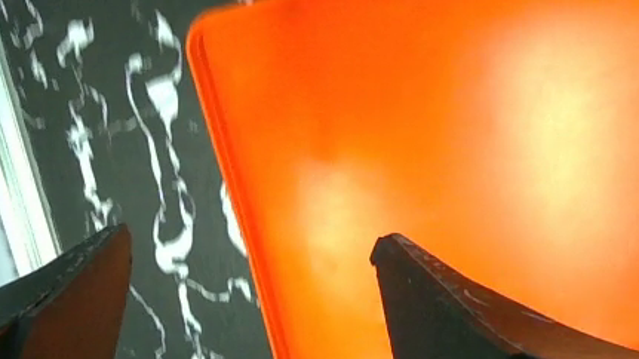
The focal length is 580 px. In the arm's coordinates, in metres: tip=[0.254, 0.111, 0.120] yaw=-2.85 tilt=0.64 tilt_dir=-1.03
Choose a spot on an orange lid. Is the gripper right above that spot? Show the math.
Orange lid: pixel (532, 126)
Spot straight below the gripper: (304, 147)
Offset right in the image ≈ 0.095 m
Offset up in the image ≈ 0.013 m
Image right, in the arm's axes = (cos(yaw), sin(yaw)) = (cos(-2.85), sin(-2.85)) = (-0.958, -0.287)
Image up, in the arm's axes = (-sin(yaw), cos(yaw)) = (0.287, -0.958)
Move = offset right × image right + offset up × image up = 0.095 × (-0.958, -0.287) + 0.013 × (0.287, -0.958) = (-0.087, -0.040) m
Target = tip + move = (0.254, 0.111) + (-0.087, -0.040) = (0.167, 0.071) m
Distance to move = √((-0.087)² + (-0.040)²) = 0.096 m
Lined up (within 0.02 m)? 0.096 ≥ 0.02, so no
